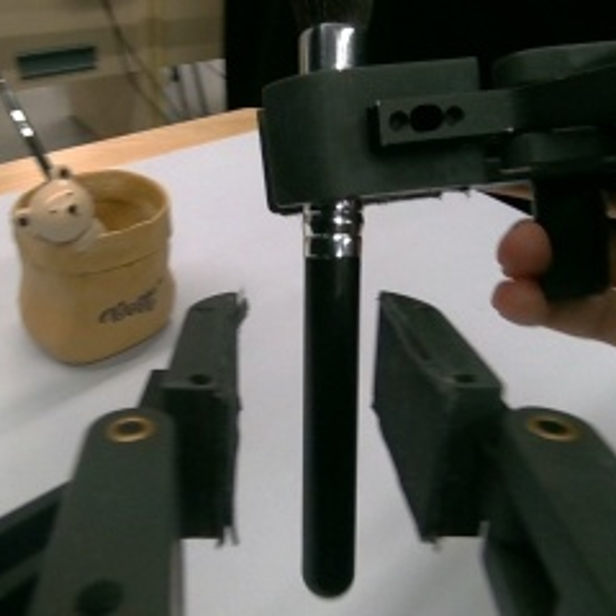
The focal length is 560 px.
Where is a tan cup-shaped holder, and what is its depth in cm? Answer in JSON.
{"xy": [98, 288], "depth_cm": 27.0}
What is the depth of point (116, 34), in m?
1.467
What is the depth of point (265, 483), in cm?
25.1
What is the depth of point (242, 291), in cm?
35.9
